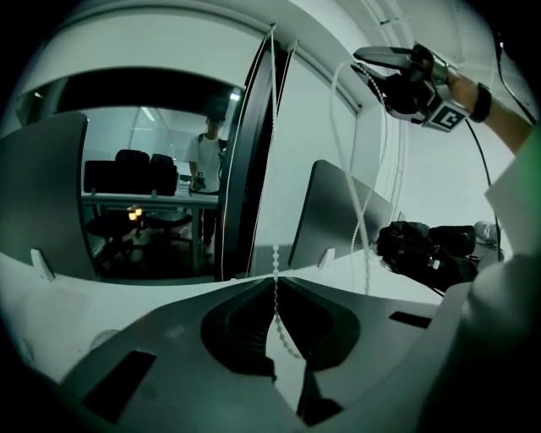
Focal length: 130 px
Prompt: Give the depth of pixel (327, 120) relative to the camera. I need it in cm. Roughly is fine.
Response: 61 cm

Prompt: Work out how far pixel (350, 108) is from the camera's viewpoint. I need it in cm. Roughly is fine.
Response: 70 cm

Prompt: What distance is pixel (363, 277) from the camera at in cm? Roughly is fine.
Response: 31 cm

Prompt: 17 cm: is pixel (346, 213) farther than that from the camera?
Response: Yes

